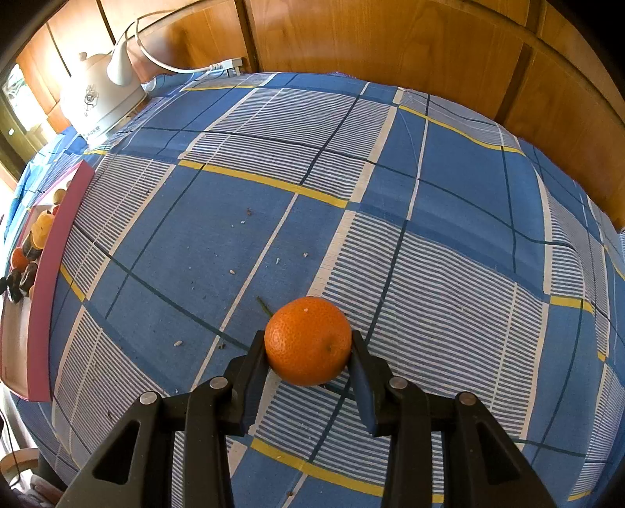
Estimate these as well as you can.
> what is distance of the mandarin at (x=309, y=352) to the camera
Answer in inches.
Its depth is about 3.7 inches.
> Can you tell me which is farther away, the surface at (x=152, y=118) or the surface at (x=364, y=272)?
Looks like the surface at (x=152, y=118).
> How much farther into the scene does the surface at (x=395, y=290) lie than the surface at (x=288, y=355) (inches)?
1.5 inches.
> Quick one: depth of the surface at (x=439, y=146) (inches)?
It's 7.0 inches away.
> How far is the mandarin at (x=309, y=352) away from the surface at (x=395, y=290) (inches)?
The distance is about 2.6 inches.
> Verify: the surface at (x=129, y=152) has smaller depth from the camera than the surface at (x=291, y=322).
nope
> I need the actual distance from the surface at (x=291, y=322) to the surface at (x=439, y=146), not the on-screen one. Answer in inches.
8.1 inches or so.
